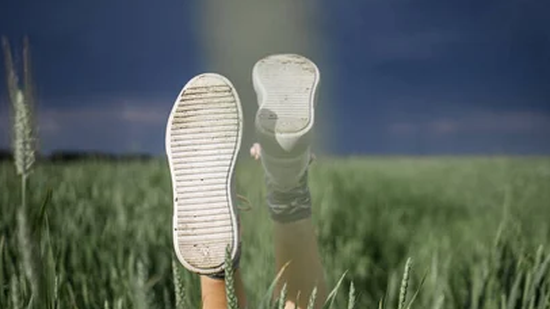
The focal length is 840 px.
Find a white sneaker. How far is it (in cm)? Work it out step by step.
Location: (203, 174)
Endpoints: (206, 73), (206, 274)
Size in the image = 274 - 73 = 201 px
True size ~ 26.5 cm
Distance from the camera = focal length * true size / size in the image = 840 * 26.5 / 201 = 110.7 cm
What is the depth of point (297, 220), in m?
1.313
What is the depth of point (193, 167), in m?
1.105
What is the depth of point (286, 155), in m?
1.307
